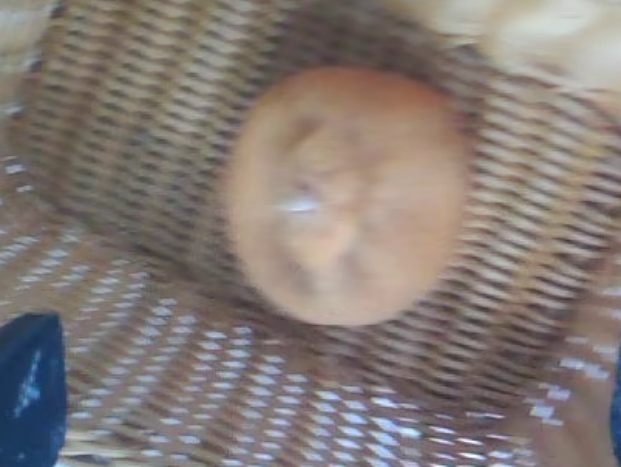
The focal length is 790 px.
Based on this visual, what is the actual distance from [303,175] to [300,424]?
0.095 metres

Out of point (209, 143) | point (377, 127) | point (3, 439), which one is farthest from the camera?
point (209, 143)

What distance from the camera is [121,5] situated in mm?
288

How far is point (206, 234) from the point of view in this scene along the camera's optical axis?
0.302 metres

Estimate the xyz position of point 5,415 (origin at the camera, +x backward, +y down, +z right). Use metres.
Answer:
(-0.103, 0.022, -0.038)

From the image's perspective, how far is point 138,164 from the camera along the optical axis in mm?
300

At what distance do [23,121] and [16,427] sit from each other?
220 millimetres

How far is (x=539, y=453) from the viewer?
281 mm

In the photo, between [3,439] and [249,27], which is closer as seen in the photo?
[3,439]

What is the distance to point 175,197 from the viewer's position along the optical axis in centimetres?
30.0

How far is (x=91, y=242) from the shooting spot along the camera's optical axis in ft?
1.008

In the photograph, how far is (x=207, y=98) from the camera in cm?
29.0

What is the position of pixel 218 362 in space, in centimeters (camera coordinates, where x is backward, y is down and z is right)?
(-28.7, 4.5, -3.2)

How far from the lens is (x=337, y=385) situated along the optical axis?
29.9 centimetres

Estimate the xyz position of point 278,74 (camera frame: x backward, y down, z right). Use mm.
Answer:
(-285, -58, -12)

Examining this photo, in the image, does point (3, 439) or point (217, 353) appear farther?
point (217, 353)

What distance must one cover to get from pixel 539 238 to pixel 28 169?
0.193 meters

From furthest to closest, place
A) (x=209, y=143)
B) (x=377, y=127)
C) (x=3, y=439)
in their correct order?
(x=209, y=143) → (x=377, y=127) → (x=3, y=439)

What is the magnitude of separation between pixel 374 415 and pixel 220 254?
0.082 metres

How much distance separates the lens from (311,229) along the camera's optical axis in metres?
0.229

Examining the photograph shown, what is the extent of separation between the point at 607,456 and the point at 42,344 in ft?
0.644

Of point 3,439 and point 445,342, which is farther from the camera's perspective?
point 445,342

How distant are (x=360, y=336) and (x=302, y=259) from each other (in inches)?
2.99
